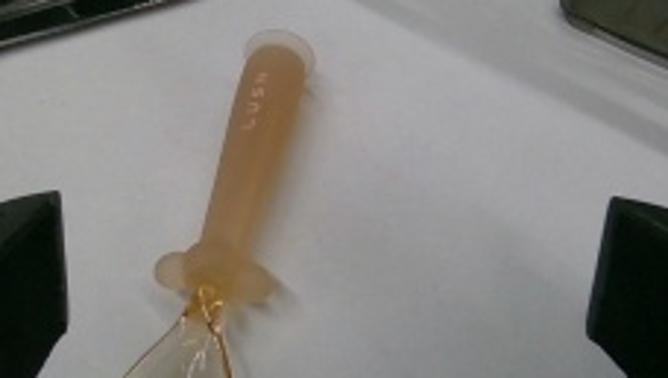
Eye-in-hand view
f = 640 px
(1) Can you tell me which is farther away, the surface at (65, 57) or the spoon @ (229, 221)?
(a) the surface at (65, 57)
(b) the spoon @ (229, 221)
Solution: a
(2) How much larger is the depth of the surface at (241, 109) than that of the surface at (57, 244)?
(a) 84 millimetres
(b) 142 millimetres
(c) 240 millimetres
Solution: a
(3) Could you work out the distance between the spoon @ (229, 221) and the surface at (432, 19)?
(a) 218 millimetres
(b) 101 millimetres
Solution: b
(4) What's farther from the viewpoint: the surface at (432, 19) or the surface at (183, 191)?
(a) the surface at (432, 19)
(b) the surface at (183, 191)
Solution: a
